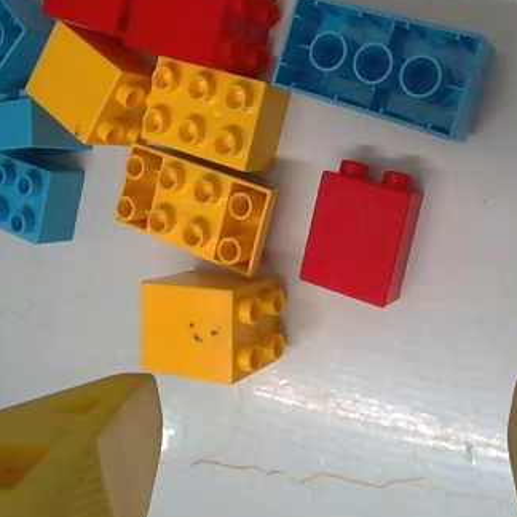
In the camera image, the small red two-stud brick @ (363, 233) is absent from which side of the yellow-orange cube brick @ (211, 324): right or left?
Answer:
left
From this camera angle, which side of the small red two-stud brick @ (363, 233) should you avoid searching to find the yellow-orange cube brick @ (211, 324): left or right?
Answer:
right
